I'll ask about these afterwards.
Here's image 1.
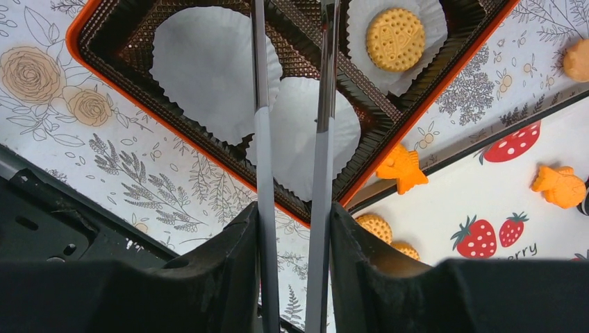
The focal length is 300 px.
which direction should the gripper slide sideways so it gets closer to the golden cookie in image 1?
right

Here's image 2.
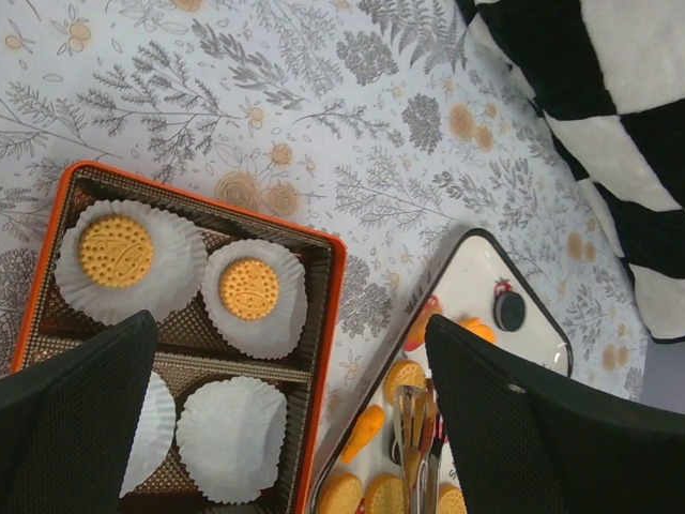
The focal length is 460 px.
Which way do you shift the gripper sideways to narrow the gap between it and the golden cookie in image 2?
left

